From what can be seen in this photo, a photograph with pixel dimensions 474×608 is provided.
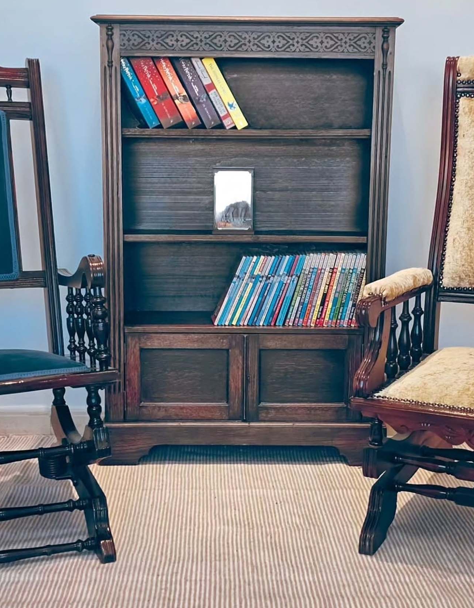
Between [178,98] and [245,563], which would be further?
[178,98]

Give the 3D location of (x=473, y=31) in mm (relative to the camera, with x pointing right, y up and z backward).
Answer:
(772, 888, -2380)

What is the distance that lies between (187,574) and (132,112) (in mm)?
1410

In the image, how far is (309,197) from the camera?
7.71ft

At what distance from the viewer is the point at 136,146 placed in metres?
2.33

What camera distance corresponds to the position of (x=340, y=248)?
2.40m

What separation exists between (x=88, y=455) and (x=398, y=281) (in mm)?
853

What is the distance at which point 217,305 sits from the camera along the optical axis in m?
2.43

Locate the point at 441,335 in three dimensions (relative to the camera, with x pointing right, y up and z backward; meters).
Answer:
(0.72, -0.11, -2.54)

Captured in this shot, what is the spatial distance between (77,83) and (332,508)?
1547 millimetres

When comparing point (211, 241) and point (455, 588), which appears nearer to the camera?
point (455, 588)

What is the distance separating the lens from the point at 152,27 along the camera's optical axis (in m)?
2.13

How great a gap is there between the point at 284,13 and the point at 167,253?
2.85 feet

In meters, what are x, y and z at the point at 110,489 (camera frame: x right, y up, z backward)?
(-0.36, -0.53, -2.09)

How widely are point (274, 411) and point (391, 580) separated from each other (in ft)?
2.58

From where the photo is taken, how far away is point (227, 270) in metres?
2.50

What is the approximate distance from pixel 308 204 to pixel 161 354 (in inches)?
26.5

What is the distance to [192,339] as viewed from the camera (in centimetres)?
225

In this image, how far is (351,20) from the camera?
2111 millimetres

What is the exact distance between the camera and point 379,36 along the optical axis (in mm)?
2130
